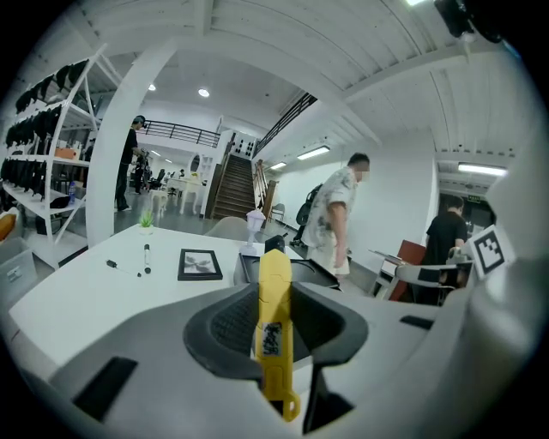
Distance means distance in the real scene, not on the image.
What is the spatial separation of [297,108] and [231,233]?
411.6 cm

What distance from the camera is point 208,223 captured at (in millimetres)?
2773

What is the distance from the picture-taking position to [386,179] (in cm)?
189.0

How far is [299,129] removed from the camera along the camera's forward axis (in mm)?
2596

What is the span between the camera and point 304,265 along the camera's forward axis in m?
0.385

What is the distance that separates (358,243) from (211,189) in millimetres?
3363

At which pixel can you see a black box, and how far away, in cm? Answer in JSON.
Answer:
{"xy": [303, 273], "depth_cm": 33.5}

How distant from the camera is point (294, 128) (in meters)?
2.686

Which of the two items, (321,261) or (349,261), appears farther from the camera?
(349,261)

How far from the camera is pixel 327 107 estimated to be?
168.5 cm

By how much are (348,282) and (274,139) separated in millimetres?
4433

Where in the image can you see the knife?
(275, 319)

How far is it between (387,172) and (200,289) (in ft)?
9.728

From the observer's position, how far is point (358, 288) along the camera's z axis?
1912 mm

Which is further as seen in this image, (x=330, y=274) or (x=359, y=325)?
(x=330, y=274)

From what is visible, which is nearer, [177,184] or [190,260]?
[190,260]

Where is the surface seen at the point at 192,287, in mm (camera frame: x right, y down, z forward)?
(-193, 162, 254)

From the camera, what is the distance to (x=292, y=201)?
4.645 m

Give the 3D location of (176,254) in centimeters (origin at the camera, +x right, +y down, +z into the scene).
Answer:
(-32.1, 11.6, 35.8)
